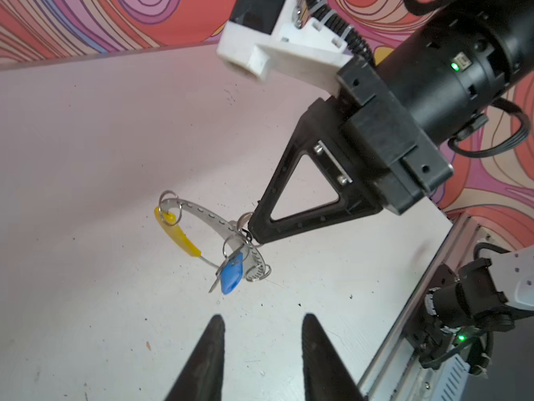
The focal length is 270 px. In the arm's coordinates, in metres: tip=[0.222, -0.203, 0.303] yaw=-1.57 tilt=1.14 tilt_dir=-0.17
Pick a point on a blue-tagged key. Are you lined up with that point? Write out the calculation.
Blue-tagged key: pixel (231, 277)
Going straight down, the gripper lands at: (172, 378)
Offset right in the image ≈ 0.008 m
Offset up in the image ≈ 0.045 m
Image right, in the arm's axes = (cos(yaw), sin(yaw)) = (cos(-1.57), sin(-1.57)) = (0.001, -1.000)
Image up, in the arm's axes = (-sin(yaw), cos(yaw)) = (1.000, 0.001)
Move = offset right × image right + offset up × image up = 0.008 × (0.001, -1.000) + 0.045 × (1.000, 0.001) = (0.045, -0.008) m
Target = tip + move = (0.222, -0.203) + (0.045, -0.008) = (0.267, -0.211) m
Distance to move = √(0.045² + (-0.008)²) = 0.046 m
Lined up (within 0.02 m)? 0.046 ≥ 0.02, so no
